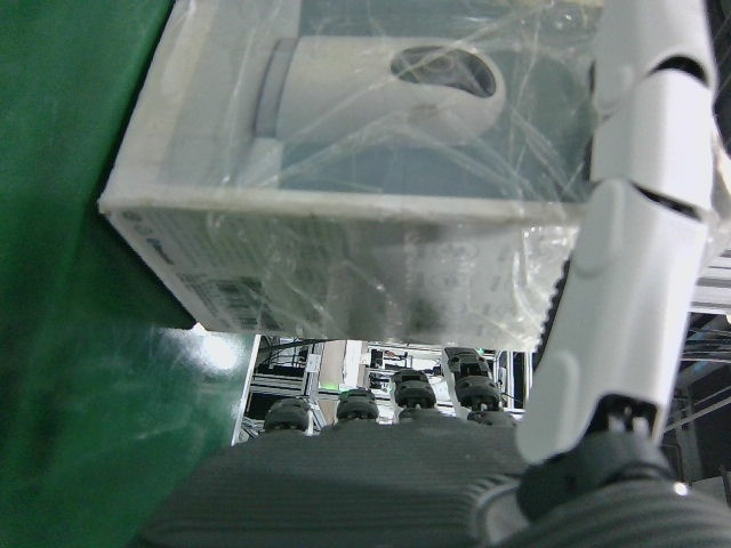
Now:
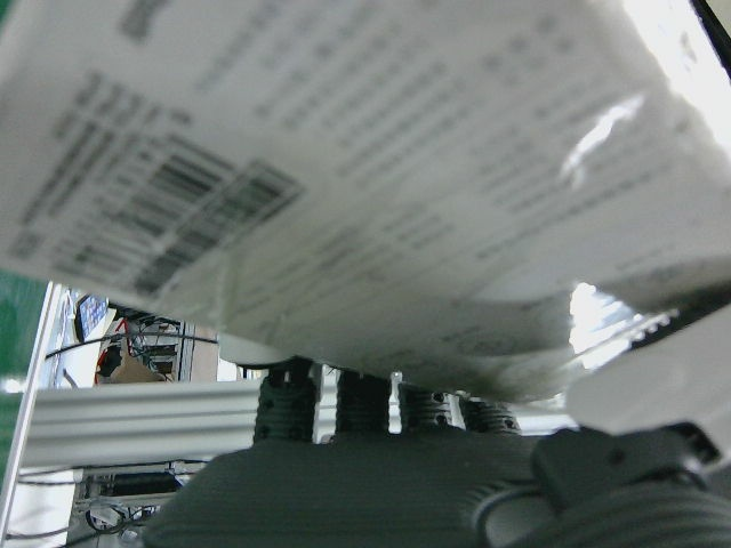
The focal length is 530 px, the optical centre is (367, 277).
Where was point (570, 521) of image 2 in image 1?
on the gripper
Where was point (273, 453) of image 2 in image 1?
on the gripper
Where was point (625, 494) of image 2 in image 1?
on the gripper
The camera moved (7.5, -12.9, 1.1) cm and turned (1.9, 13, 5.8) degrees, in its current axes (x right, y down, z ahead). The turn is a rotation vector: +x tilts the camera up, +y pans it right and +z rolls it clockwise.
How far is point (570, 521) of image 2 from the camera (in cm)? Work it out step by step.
In image 1: it moves with the camera, so can't triangulate
Estimated depth: about 6.8 cm
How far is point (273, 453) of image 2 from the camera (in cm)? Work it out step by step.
In image 1: it moves with the camera, so can't triangulate
Estimated depth: about 10.4 cm
